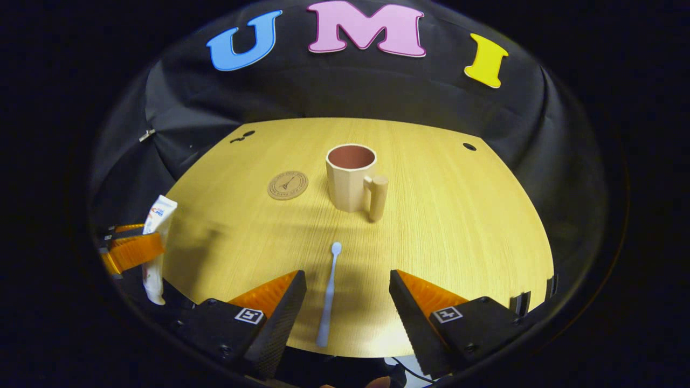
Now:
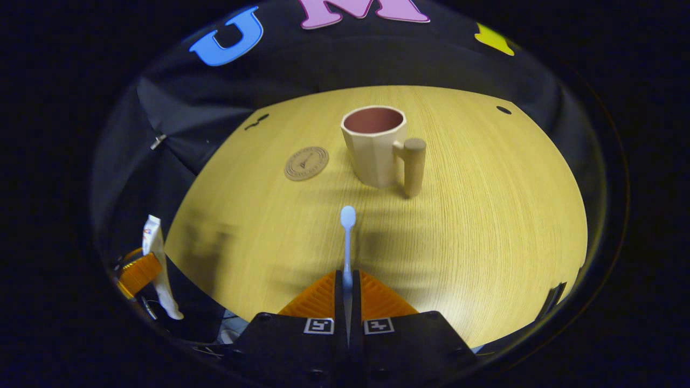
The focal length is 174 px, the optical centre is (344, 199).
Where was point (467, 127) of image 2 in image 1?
[430, 164]
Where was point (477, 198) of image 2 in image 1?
[430, 223]
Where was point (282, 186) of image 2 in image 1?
[265, 202]
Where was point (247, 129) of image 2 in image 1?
[232, 142]
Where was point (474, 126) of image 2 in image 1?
[437, 163]
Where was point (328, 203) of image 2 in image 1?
[305, 222]
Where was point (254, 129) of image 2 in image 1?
[240, 144]
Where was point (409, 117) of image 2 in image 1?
[381, 154]
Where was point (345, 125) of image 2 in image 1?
[329, 158]
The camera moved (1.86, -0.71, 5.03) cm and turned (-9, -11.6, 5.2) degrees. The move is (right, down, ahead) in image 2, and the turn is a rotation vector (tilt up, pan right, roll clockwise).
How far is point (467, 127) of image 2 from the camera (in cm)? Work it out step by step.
Match in image 1: (430, 164)
Lens distortion: too large to triangulate
Estimated depth ~ 27.1 cm
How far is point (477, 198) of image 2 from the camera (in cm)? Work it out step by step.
Match in image 1: (430, 223)
Lens distortion: too large to triangulate
Estimated depth ~ 19.0 cm
